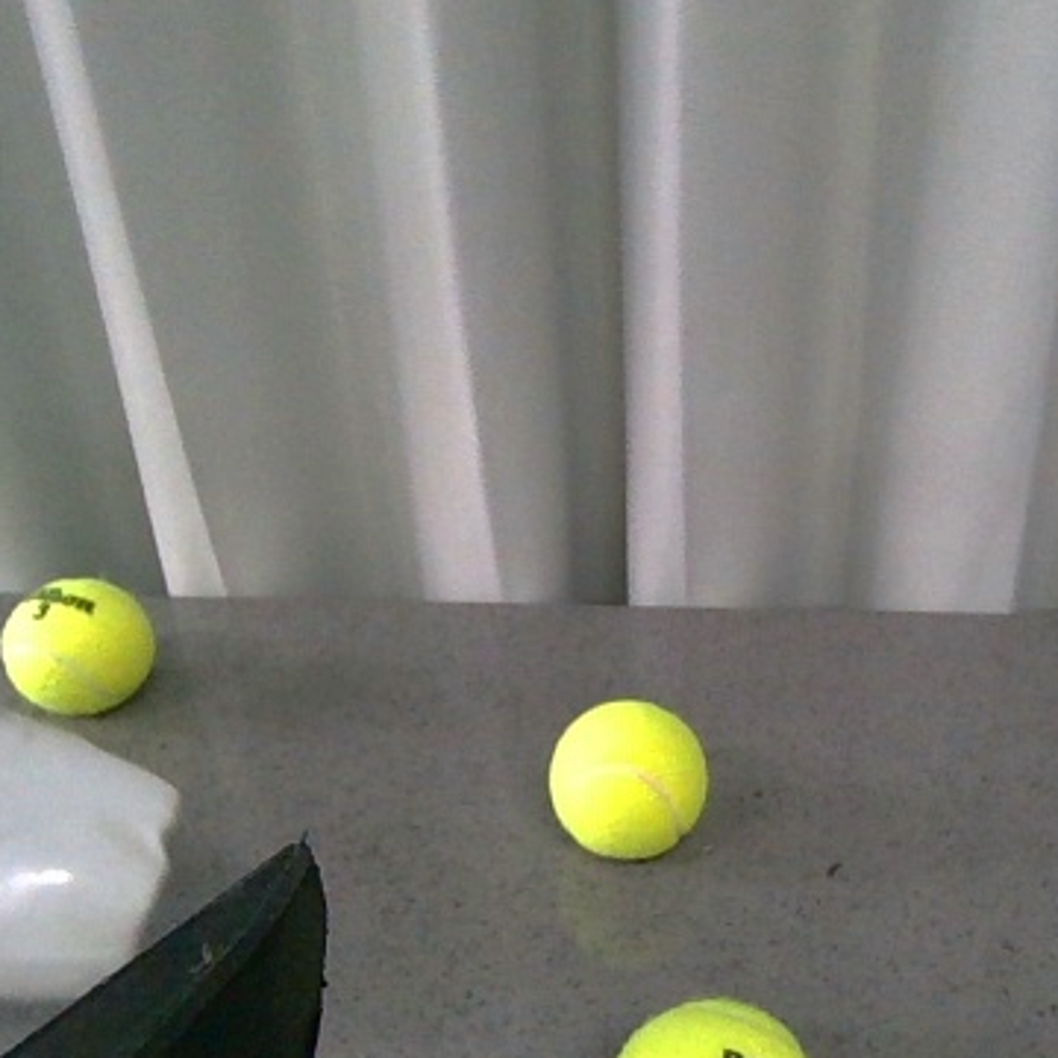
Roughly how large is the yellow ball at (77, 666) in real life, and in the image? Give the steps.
True span ~ 6.7 cm
Opposite edges: (77, 580), (77, 715)
Span in the image = 715 - 580 = 135 px
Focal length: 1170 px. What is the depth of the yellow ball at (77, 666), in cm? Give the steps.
Depth = focal length * true span / span in the image = 1170 * 6.7 / 135 = 58.1 cm
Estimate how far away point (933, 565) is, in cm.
70.3
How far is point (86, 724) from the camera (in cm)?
59.3
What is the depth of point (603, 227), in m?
0.627
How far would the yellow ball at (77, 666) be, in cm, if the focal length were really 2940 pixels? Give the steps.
Depth = focal length * true span / span in the image = 2940 * 6.7 / 135 = 145.9 cm
